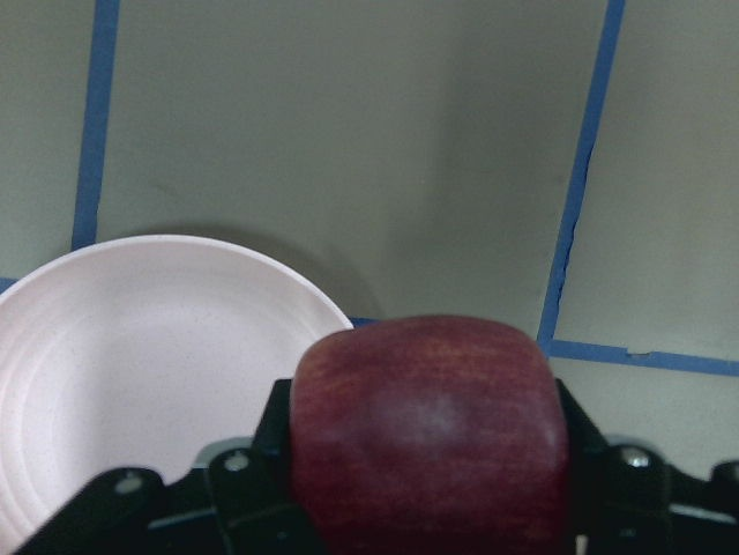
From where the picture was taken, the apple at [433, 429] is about 11.5 cm away.
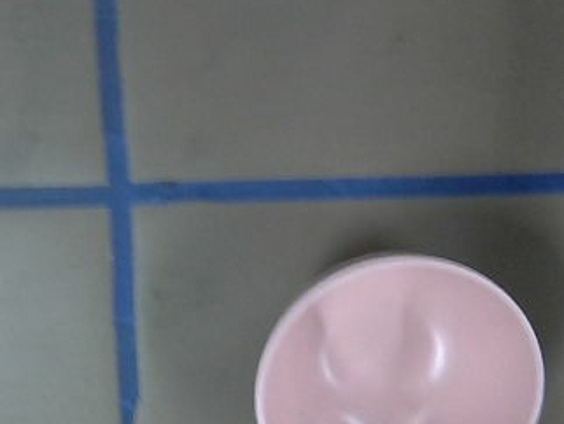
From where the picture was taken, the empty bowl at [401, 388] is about 37.9 cm away.
